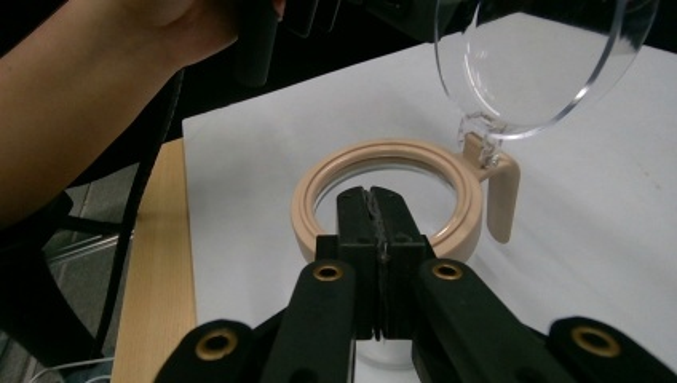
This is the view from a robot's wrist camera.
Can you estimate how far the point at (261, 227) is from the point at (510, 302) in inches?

Around 7.0 inches.

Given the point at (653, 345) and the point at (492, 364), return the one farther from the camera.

The point at (653, 345) is more distant.

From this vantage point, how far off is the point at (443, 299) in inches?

Roughly 2.4 inches from the viewpoint.

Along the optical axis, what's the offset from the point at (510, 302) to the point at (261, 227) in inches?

Just about 2.9 inches.

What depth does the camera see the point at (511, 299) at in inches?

The camera is 7.8 inches from the point at (511, 299).

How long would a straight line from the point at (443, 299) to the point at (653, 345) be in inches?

Looks like 7.3 inches.

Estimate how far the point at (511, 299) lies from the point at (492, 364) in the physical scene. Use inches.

Best guess: 6.9 inches.

